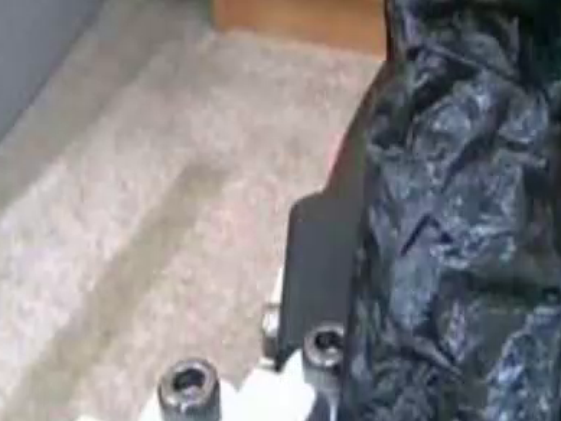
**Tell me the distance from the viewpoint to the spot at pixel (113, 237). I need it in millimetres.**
Approximately 580 mm.

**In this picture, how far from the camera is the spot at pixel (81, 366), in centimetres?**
Roughly 49 cm.

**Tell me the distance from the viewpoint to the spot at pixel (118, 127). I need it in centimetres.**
It's about 69 cm away.

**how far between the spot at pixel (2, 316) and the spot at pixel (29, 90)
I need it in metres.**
I get 0.24 m.

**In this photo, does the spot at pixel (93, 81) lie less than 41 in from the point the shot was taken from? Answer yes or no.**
Yes.

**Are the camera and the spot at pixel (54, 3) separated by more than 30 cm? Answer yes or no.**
Yes.

